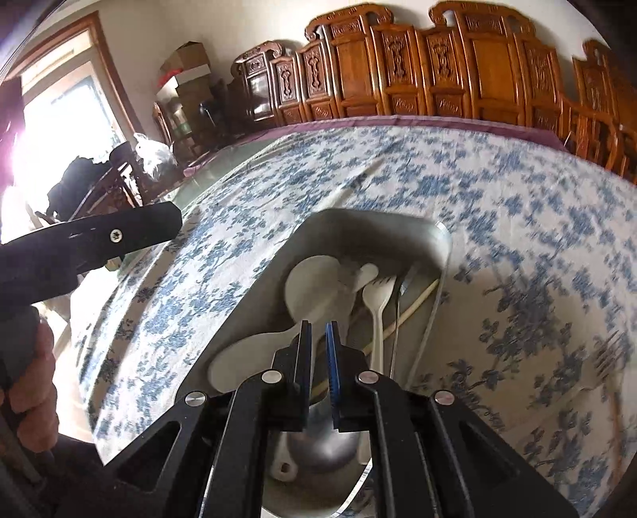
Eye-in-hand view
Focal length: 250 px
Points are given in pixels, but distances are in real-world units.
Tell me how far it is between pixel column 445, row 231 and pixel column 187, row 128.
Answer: 192.7 cm
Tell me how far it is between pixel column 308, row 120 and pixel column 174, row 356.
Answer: 144.6 cm
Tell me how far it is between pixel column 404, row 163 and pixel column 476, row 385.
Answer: 34.0 cm
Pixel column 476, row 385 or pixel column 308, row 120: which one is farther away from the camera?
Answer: pixel column 308, row 120
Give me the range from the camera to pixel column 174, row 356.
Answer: 21.3 cm
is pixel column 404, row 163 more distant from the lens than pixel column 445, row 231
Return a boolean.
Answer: true
